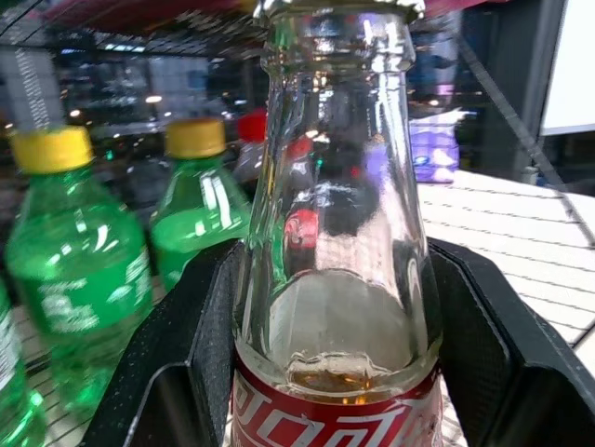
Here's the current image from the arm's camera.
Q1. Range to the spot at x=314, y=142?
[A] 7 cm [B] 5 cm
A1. A

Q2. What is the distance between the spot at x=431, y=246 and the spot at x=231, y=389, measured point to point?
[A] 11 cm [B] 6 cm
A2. B

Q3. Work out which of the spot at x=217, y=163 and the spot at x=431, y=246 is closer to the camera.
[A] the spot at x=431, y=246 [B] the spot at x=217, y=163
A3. A

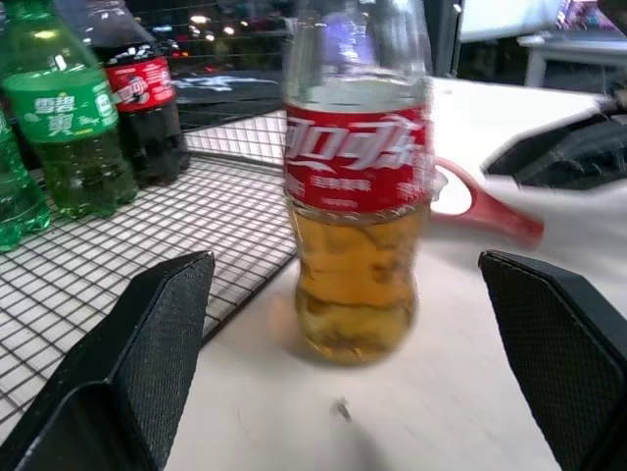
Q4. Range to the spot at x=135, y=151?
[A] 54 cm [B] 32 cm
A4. B

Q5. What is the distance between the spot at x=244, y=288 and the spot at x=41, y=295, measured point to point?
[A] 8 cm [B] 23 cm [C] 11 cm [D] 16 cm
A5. C

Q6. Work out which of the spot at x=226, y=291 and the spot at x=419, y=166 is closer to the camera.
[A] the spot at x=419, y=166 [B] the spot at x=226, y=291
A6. A

